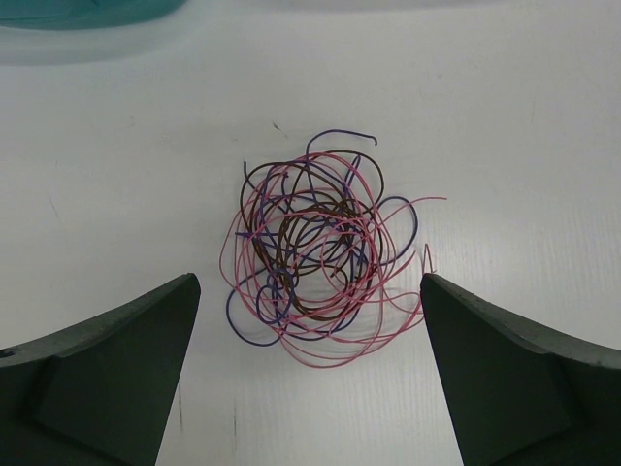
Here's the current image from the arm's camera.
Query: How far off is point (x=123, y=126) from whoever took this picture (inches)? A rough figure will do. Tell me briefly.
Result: The camera is separated from point (x=123, y=126) by 12 inches.
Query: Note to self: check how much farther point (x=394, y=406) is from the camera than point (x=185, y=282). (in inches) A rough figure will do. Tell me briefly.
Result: With point (x=185, y=282) set to zero depth, point (x=394, y=406) sits at 6 inches.
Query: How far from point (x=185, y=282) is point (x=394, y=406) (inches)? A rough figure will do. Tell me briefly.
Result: From point (x=394, y=406) to point (x=185, y=282) it is 8 inches.
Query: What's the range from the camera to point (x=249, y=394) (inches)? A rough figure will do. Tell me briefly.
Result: The range from the camera to point (x=249, y=394) is 11 inches.
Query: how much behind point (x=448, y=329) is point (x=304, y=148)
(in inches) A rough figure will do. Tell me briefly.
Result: The additional distance from the camera to point (x=304, y=148), beyond point (x=448, y=329), is 7 inches.
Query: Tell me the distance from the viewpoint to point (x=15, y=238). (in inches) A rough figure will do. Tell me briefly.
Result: Relative to the camera, point (x=15, y=238) sits at a depth of 12 inches.
